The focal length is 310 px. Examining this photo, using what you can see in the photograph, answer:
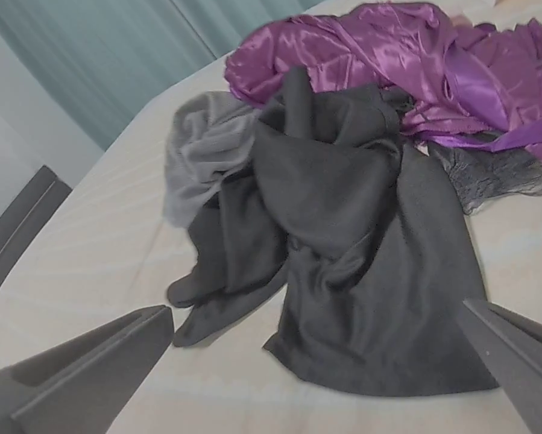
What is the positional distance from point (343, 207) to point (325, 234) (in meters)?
0.02

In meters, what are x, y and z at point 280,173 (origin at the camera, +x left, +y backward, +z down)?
(-0.007, -0.252, -0.035)

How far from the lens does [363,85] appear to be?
266 mm

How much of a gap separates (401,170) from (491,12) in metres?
0.32

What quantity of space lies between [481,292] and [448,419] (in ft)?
0.24

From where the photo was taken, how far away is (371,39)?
0.27m

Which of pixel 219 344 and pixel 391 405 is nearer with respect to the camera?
pixel 391 405

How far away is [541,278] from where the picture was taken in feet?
0.46

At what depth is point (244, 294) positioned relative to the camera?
26.9cm

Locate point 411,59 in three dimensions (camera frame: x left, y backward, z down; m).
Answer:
(-0.125, -0.237, -0.137)

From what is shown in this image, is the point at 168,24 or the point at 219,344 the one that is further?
the point at 168,24

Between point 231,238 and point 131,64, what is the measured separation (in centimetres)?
204.3

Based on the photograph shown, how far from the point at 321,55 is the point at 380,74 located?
0.09 metres

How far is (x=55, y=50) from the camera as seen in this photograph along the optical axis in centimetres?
187.1

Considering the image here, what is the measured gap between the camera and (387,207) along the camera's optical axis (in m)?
0.23

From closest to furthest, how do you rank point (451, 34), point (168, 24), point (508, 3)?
point (451, 34) < point (508, 3) < point (168, 24)

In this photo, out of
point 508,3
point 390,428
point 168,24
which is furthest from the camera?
point 168,24

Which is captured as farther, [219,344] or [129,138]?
[129,138]

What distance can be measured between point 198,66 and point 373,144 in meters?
1.76

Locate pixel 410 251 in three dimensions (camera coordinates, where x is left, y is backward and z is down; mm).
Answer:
(-94, -203, 26)

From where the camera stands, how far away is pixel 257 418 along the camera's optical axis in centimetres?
20.1

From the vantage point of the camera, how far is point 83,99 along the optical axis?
87.32 inches

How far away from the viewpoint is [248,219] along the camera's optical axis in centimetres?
26.8
